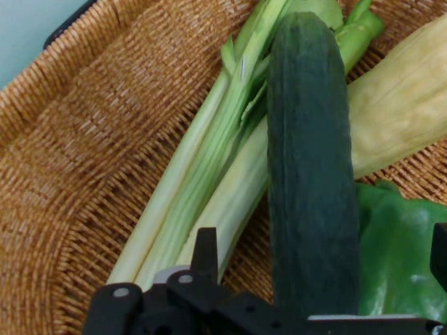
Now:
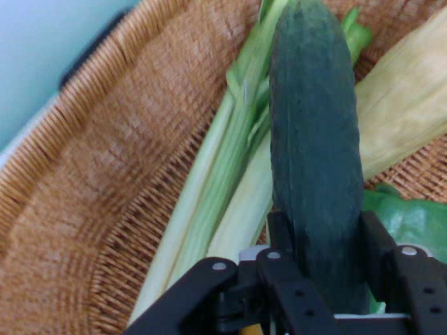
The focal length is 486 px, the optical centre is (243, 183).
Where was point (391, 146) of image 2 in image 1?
[398, 140]
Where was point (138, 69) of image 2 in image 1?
[131, 34]
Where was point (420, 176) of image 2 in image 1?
[421, 177]
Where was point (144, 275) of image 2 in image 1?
[117, 256]
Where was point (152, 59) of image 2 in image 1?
[148, 25]
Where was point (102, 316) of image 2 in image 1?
[67, 296]
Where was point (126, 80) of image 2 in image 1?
[117, 44]
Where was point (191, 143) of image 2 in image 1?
[181, 120]
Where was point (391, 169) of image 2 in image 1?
[391, 167]
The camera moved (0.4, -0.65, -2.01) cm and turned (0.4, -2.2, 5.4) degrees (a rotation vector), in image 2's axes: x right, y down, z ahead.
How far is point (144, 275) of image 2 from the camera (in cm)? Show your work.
In image 1: (117, 256)
Lens distortion: small
Corrected for the turn = (117, 256) rotated by (-0.4, 2.2, -5.4) degrees = (144, 269)
Parallax in y = 269 - 275 = -6 px, too small to triangulate
Depth ~ 30.3 cm
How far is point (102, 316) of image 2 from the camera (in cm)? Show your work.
In image 1: (67, 296)
Lens distortion: small
Corrected for the turn = (67, 296) rotated by (-0.4, 2.2, -5.4) degrees = (99, 313)
Parallax in x = 99 - 102 = -3 px, too small to triangulate
Depth ~ 29.8 cm
